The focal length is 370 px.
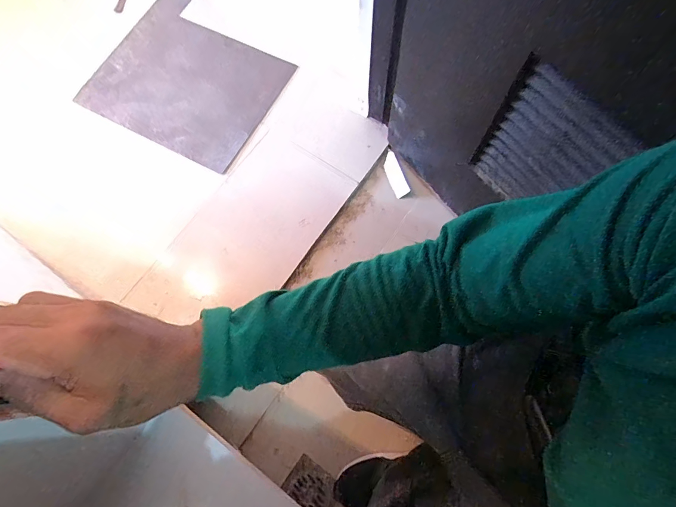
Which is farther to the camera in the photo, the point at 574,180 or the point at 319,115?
the point at 319,115

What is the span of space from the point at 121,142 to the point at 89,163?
9.8 cm

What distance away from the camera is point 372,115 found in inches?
36.67

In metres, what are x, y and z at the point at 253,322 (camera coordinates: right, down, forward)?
(-0.065, 0.053, 0.286)

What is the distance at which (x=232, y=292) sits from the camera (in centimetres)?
82.3

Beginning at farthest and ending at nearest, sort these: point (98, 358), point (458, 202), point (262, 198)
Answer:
point (262, 198)
point (458, 202)
point (98, 358)

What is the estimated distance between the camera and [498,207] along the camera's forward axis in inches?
13.22

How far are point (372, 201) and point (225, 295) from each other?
402 mm

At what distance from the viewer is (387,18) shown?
2.214ft

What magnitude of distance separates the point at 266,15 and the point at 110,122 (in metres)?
0.52

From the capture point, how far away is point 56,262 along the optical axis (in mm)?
867

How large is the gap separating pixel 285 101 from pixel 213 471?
0.83m

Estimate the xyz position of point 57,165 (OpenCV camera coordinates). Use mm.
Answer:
(-730, -229, 963)

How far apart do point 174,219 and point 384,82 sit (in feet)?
1.92

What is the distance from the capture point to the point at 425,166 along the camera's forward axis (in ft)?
2.69

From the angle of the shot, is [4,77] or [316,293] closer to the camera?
[316,293]

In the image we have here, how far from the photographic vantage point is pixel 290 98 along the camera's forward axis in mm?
953

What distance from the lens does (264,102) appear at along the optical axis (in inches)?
39.62

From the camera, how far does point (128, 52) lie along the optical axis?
104.9 cm

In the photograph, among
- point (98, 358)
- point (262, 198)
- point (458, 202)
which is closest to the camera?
point (98, 358)

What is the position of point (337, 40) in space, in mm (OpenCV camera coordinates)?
(-1, -463, 803)

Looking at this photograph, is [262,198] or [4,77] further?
[4,77]

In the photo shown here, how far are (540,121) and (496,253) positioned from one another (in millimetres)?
289
